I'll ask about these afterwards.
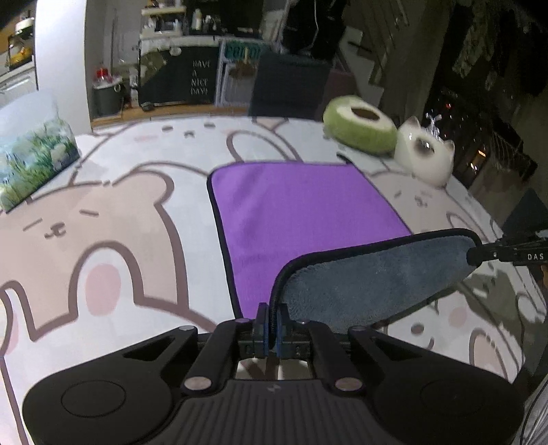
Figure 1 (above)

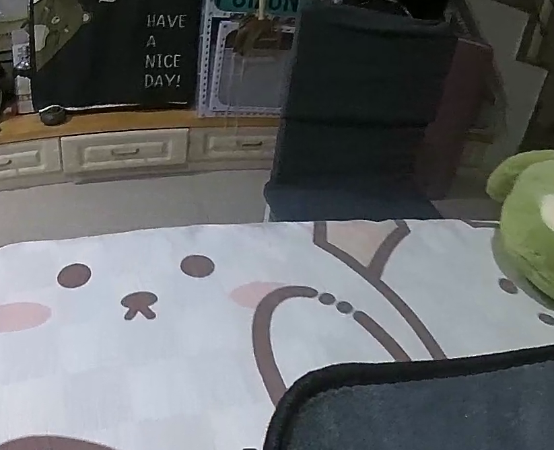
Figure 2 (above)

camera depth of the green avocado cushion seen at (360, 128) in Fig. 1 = 476 mm.
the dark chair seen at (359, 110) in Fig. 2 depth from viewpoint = 1075 mm.
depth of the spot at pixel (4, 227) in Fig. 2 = 1603 mm.
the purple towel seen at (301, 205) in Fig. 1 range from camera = 351 mm.
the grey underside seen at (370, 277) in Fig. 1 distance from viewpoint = 198 mm.
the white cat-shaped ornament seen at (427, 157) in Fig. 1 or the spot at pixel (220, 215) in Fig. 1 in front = The spot at pixel (220, 215) in Fig. 1.
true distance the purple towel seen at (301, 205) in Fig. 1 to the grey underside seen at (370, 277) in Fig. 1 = 179 mm.
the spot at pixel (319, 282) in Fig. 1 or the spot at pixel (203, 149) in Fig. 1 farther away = The spot at pixel (203, 149) in Fig. 1.
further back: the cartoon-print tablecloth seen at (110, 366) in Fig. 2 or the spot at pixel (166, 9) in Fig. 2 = The spot at pixel (166, 9) in Fig. 2.
